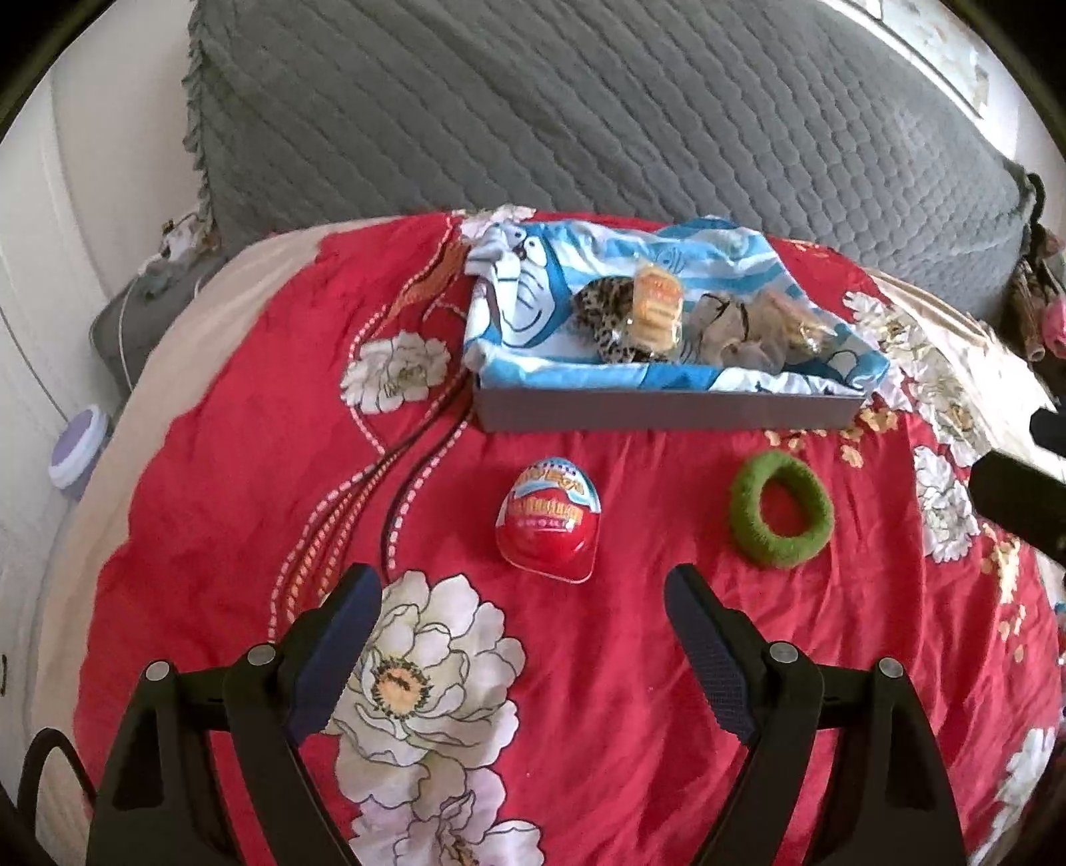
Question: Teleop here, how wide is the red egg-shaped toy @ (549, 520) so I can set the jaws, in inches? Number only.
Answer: 2.0

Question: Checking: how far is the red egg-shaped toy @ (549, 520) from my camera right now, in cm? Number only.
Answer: 19.2

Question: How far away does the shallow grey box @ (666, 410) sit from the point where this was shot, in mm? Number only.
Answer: 253

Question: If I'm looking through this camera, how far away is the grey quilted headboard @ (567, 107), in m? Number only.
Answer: 0.430

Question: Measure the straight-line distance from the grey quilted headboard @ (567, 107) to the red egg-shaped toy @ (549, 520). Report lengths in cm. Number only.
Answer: 58.3

